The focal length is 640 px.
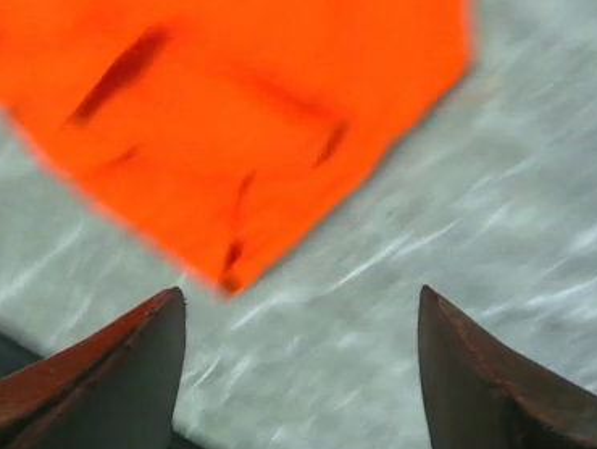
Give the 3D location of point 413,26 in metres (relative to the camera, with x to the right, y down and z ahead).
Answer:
(0.048, -0.082, 0.260)

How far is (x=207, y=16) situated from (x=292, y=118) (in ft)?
0.186

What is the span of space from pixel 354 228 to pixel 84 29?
0.152m

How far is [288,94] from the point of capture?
276 millimetres

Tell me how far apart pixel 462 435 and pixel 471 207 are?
201 mm

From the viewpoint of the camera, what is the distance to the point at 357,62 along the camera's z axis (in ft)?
0.878

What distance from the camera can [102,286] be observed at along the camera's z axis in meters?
0.348

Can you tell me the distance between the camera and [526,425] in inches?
2.81

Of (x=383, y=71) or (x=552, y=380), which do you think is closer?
(x=552, y=380)

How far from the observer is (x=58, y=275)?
352 millimetres

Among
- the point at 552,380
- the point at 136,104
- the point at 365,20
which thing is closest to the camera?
the point at 552,380

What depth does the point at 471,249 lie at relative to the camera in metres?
0.294

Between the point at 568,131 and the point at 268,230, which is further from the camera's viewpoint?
the point at 268,230

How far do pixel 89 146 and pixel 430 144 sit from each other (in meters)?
0.158

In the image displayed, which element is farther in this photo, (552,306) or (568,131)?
(552,306)

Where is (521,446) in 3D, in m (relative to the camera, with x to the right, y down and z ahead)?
(0.025, 0.025, 0.069)

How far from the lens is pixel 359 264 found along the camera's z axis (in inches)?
12.20

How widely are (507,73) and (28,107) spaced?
0.711 ft

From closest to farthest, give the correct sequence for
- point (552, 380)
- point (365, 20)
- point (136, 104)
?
point (552, 380)
point (365, 20)
point (136, 104)

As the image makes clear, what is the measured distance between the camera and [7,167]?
333 millimetres

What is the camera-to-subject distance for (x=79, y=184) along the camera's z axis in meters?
0.311

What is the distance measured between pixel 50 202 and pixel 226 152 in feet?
0.361

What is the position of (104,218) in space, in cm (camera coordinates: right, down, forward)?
(-10.1, -0.3, 33.2)
